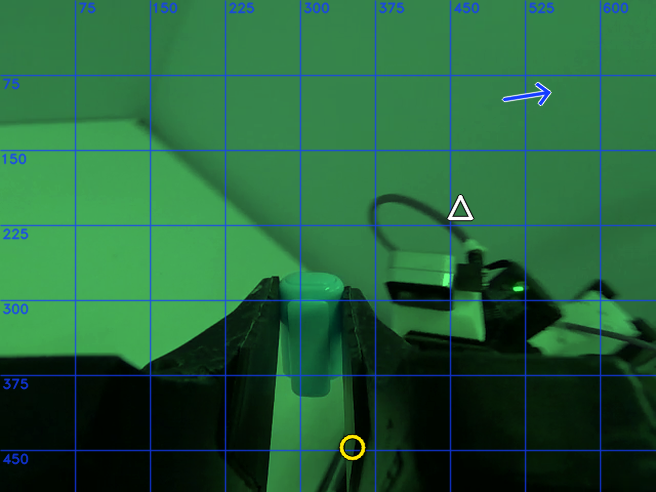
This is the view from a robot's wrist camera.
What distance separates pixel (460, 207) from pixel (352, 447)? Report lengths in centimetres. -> 65.4
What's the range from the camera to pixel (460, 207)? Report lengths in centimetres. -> 68.7
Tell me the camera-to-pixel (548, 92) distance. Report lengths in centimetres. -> 58.7
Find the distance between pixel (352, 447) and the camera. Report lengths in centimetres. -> 8.3
